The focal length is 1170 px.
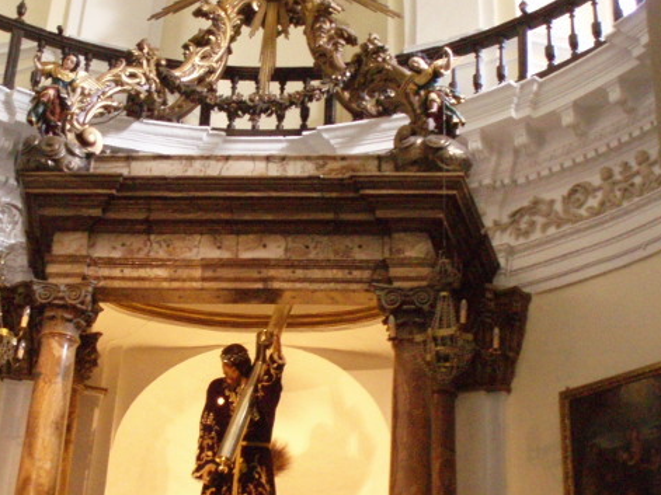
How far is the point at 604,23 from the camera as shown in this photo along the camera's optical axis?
39.4 feet

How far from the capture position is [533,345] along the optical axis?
8.44 meters

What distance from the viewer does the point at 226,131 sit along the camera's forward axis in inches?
379

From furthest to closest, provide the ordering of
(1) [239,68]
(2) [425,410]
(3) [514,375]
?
(1) [239,68]
(3) [514,375]
(2) [425,410]

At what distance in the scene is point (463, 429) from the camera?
326 inches

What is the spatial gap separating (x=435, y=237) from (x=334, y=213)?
675 millimetres

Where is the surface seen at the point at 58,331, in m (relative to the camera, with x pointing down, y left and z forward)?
(0.55, 1.77, 7.53)

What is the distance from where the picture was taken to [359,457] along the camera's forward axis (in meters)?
10.2

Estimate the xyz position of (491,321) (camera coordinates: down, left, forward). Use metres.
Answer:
(0.53, -1.15, 8.40)

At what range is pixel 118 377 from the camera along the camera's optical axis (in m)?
10.1

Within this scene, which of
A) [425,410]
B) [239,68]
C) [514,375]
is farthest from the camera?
[239,68]

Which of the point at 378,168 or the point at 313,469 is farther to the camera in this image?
the point at 313,469

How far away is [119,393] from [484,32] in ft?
14.2

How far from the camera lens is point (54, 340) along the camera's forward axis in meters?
7.52

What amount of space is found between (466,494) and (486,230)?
186 cm

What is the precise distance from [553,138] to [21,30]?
4.45 m

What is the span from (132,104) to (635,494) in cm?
442

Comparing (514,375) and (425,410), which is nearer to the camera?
(425,410)

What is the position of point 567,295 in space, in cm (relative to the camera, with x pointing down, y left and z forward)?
(34, -169, 843)

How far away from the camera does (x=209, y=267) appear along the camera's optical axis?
25.4ft

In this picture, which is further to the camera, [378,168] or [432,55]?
[432,55]

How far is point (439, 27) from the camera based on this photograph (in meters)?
11.8

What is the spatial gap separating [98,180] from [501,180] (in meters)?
3.08
